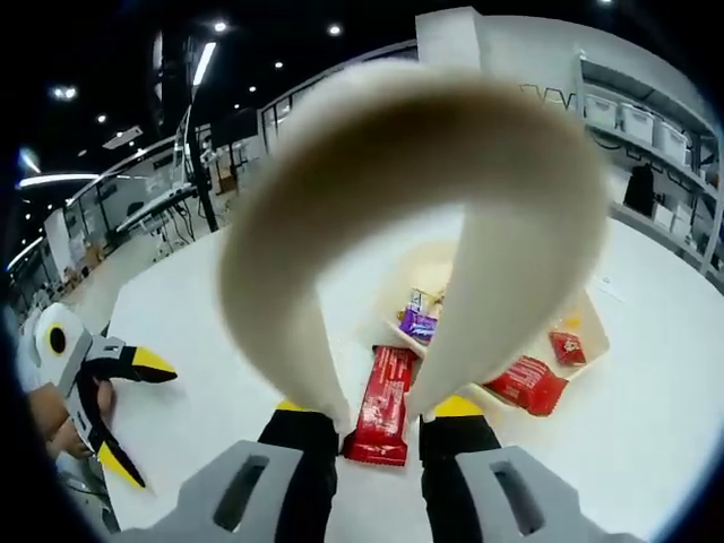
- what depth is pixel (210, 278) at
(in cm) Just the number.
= 30.1
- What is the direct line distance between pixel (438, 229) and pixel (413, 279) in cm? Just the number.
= 18.5
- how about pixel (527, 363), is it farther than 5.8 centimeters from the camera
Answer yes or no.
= yes
